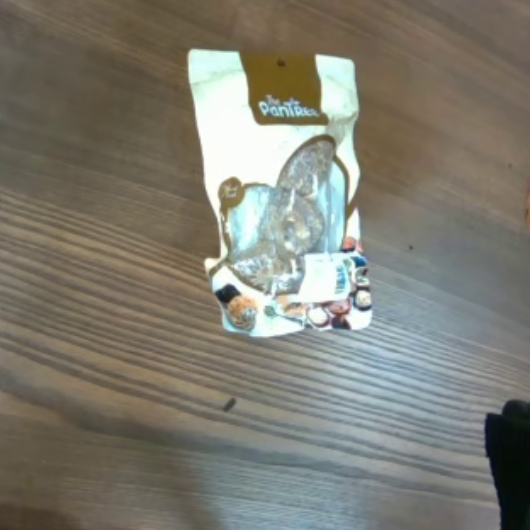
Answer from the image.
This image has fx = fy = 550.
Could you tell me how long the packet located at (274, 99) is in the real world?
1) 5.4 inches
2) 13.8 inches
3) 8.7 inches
3) 8.7 inches
